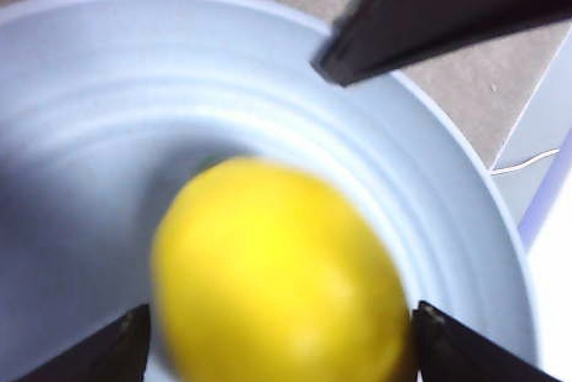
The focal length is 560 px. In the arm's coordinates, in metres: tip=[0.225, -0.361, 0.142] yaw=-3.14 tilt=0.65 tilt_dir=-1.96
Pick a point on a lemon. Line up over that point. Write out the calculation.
Lemon: pixel (282, 318)
Spot straight below the gripper: (283, 321)
Offset right in the picture: about -0.005 m
Offset up in the picture: about 0.000 m
Picture right, in the arm's axes = (cos(yaw), sin(yaw)) = (cos(-3.14), sin(-3.14)) = (-1.000, -0.002)
Picture up, in the arm's axes = (-sin(yaw), cos(yaw)) = (0.002, -1.000)
Move = offset right * picture right + offset up * picture up = -0.005 * (-1.000, -0.002) + 0.000 * (0.002, -1.000) = (0.005, 0.000) m
Target = tip + move = (0.225, -0.361) + (0.005, 0.000) = (0.230, -0.361) m
Length of the move = sqrt(0.005^2 + 0.000^2) = 0.005 m
Lined up before moving (within 0.02 m)? 0.005 < 0.02, so yes
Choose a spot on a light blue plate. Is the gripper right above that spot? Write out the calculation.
Light blue plate: pixel (4, 160)
Spot straight below the gripper: (283, 321)
Offset right in the picture: about -0.079 m
Offset up in the picture: about 0.057 m
Picture right, in the arm's axes = (cos(yaw), sin(yaw)) = (cos(-3.14), sin(-3.14)) = (-1.000, -0.002)
Picture up, in the arm's axes = (-sin(yaw), cos(yaw)) = (0.002, -1.000)
Move = offset right * picture right + offset up * picture up = -0.079 * (-1.000, -0.002) + 0.057 * (0.002, -1.000) = (0.079, -0.057) m
Target = tip + move = (0.225, -0.361) + (0.079, -0.057) = (0.304, -0.418) m
Length of the move = sqrt(0.079^2 + (-0.057)^2) = 0.097 m
Lined up (within 0.02 m)? 0.097 >= 0.02, so no
